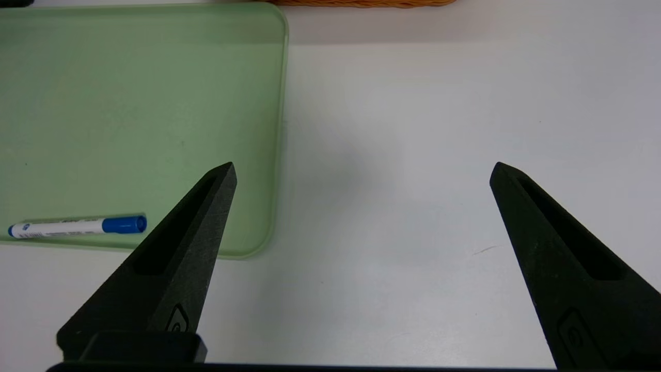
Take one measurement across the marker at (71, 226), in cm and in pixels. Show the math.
Actual size ≈ 15.3 cm
Edges: (7, 230), (147, 223)
Apparent size = √((147 - 7)² + (230 - 223)²) = 140 px
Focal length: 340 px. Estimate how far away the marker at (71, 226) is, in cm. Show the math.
Depth = focal length × actual size / apparent size = 340 × 15.3 / 140 = 37.2 cm
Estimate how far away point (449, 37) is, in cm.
34.3
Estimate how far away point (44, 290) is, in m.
0.346
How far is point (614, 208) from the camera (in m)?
0.302
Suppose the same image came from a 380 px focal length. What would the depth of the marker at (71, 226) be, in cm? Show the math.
Depth = focal length × actual size / apparent size = 380 × 15.3 / 140 = 41.5 cm
